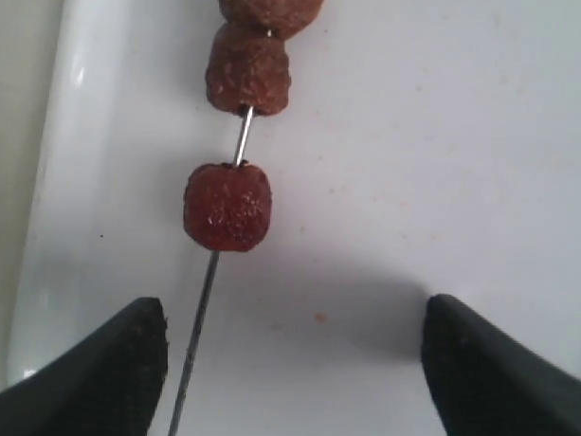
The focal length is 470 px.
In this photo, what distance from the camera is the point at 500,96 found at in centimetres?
11.5

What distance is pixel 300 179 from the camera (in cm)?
13.2

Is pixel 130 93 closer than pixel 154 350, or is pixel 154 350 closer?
pixel 154 350

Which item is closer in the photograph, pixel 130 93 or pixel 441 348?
pixel 441 348

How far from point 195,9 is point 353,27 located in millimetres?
49

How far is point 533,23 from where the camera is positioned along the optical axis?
0.366 feet

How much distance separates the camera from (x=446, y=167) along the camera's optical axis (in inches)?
4.72

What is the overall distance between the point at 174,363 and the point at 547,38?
0.452 ft

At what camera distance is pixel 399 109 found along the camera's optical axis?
12.3 centimetres

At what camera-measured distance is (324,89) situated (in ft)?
0.421

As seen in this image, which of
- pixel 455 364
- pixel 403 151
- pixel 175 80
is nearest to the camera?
pixel 455 364

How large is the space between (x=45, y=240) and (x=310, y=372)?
9.6 centimetres

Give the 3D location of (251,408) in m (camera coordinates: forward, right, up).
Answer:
(0.143, -0.012, -0.057)

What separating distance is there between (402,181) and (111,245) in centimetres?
9.6

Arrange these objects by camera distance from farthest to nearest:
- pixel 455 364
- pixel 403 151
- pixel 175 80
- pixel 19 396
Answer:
pixel 175 80, pixel 403 151, pixel 455 364, pixel 19 396

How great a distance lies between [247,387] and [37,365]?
0.253ft

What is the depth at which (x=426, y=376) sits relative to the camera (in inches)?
4.73

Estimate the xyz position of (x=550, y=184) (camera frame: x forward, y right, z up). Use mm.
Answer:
(113, 63, 8)

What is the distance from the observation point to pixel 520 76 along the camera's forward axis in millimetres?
113

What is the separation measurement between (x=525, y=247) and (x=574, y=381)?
42mm

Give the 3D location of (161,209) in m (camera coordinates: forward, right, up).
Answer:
(0.148, -0.041, 0.003)

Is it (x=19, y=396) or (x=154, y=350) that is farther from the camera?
(x=154, y=350)

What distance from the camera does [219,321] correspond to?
0.144 m
